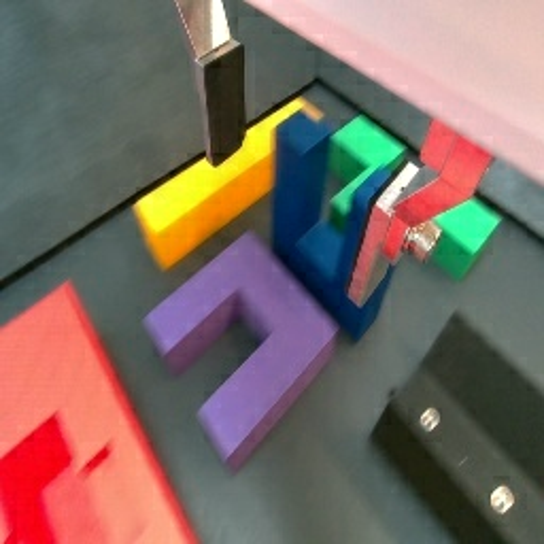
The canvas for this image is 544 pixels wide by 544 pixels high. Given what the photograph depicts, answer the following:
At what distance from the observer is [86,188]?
0.316m

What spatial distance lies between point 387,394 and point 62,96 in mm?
340

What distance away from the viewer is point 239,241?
27.7 cm

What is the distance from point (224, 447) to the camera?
0.200 meters

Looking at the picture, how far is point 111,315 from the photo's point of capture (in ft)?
0.916

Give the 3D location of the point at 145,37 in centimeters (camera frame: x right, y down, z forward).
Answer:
(-12.2, -18.1, 33.4)

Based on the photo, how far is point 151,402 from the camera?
243mm

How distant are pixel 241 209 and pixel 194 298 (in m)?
0.108

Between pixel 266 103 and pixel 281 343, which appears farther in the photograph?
pixel 266 103

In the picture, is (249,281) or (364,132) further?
(364,132)

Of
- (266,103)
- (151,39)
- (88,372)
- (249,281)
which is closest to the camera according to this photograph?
(88,372)

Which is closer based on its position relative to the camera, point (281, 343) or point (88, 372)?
point (88, 372)

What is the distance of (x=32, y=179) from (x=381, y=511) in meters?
0.343

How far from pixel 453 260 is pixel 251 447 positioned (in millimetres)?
210

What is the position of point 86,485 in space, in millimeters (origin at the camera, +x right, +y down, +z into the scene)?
(-114, 101, 209)

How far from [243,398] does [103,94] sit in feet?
0.853

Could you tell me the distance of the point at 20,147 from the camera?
0.289 metres

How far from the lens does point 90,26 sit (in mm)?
310

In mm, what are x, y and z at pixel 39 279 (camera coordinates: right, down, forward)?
(-204, 3, 297)

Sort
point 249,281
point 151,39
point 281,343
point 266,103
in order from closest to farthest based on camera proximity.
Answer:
point 281,343, point 249,281, point 151,39, point 266,103

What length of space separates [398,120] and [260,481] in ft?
1.097

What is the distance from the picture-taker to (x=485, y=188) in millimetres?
337

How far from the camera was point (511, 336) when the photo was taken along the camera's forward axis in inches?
10.58
